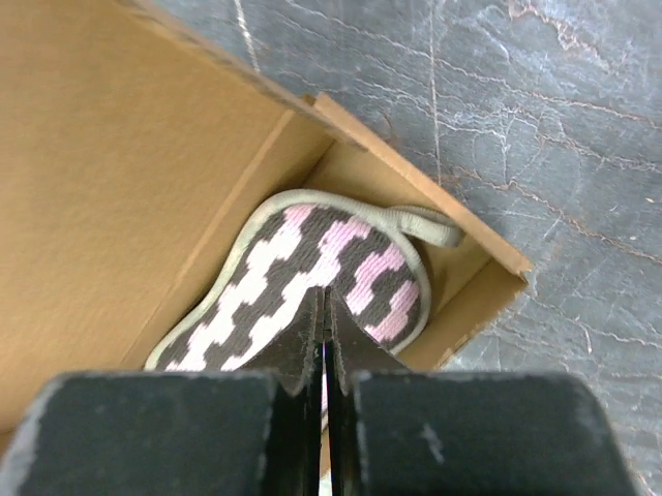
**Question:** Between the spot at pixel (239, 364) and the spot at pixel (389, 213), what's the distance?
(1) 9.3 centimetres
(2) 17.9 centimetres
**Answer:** (1)

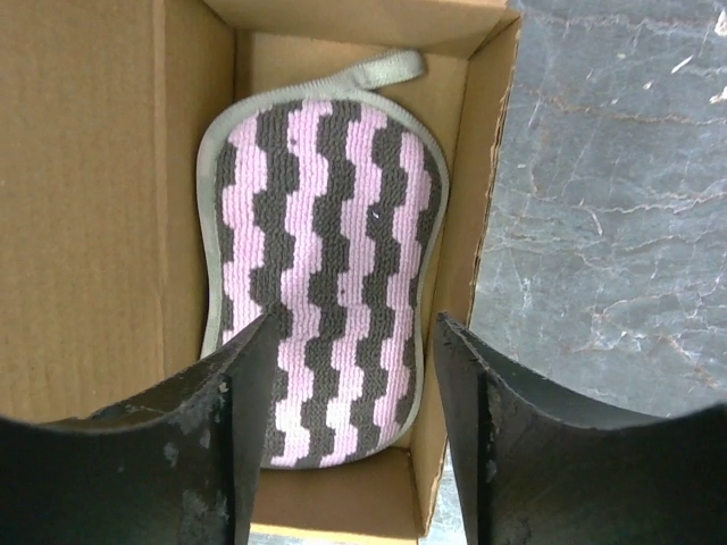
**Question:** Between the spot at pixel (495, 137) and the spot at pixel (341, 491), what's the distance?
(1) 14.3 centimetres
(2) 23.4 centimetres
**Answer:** (1)

